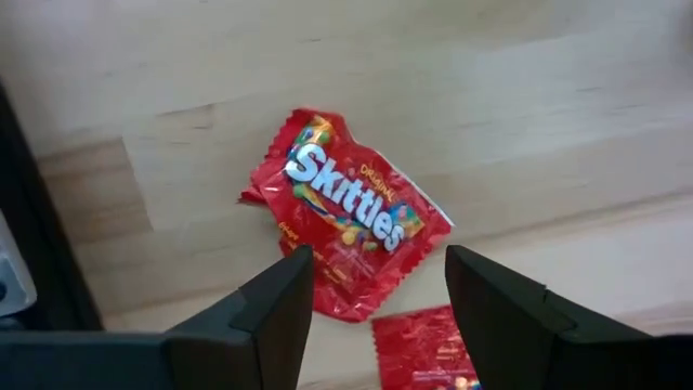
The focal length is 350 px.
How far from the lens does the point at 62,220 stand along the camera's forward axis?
13.9 cm

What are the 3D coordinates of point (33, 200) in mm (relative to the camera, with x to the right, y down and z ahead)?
(-118, 1, 129)

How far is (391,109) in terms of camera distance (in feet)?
0.450

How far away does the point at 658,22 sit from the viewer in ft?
0.447

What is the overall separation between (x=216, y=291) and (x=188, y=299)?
0.012 m

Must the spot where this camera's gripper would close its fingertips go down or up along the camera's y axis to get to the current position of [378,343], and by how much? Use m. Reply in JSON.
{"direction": "down", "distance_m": 0.048}

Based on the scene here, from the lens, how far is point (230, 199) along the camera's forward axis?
141 millimetres

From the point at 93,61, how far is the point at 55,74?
1.5 centimetres

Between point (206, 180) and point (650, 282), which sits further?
point (650, 282)

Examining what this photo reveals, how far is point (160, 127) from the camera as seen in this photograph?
0.133m

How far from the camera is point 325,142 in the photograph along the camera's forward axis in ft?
0.412

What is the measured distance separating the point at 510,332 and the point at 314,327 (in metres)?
0.104

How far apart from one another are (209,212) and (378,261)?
0.071 meters

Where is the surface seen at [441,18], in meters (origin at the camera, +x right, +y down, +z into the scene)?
(0.034, -0.067, 0.131)

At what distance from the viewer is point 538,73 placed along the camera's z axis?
13.8cm

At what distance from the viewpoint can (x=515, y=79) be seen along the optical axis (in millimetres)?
138

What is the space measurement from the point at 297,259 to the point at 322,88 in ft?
0.232

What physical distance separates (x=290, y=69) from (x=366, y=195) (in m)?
0.055

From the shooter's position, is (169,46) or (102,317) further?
(102,317)

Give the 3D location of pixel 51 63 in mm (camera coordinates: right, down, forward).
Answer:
(-108, -49, 125)

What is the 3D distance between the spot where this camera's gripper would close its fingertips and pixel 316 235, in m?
0.028

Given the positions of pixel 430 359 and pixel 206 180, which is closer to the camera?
pixel 206 180

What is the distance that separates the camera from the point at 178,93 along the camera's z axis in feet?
0.429

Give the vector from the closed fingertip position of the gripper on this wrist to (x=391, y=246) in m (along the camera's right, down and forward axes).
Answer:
(0.007, 0.000, 0.031)

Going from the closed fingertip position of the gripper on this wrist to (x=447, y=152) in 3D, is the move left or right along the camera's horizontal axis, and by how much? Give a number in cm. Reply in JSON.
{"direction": "right", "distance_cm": 3.0}
